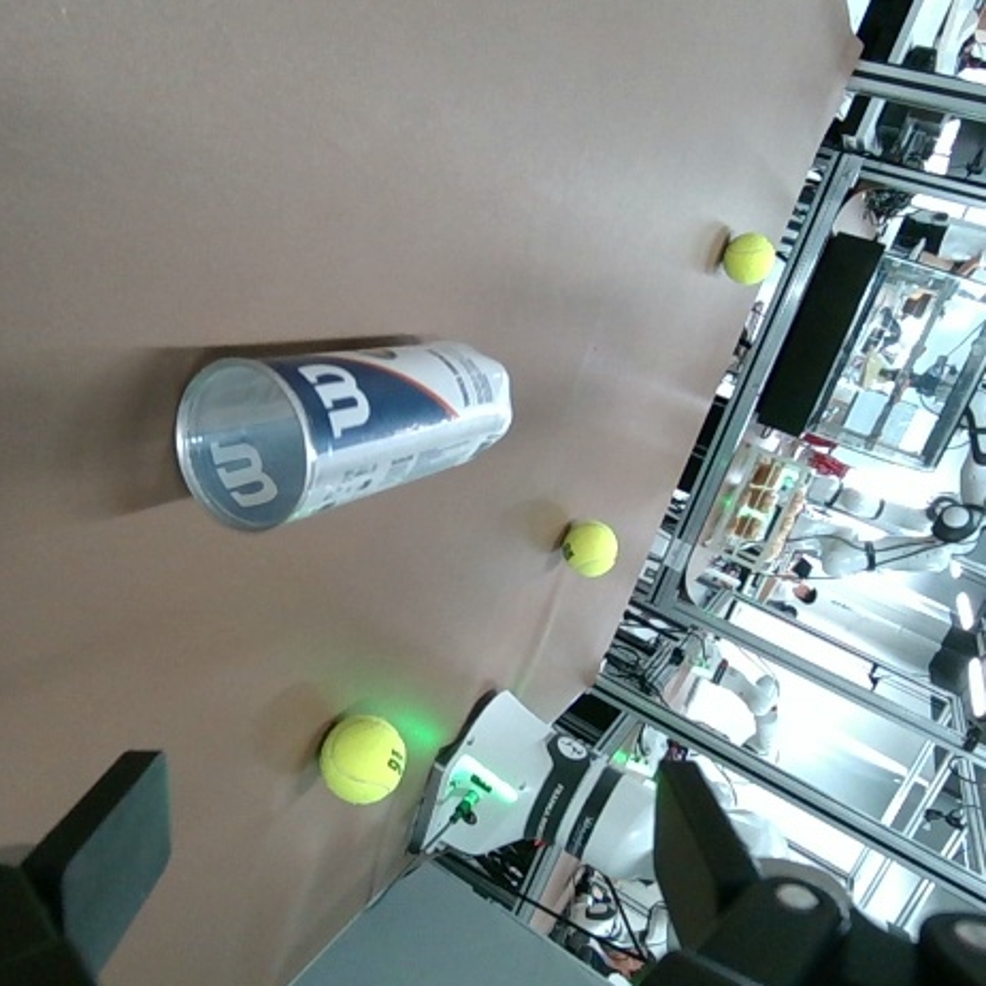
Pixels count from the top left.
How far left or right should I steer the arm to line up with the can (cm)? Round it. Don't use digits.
Left by seven centimetres.
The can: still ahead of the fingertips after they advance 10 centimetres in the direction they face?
Yes.
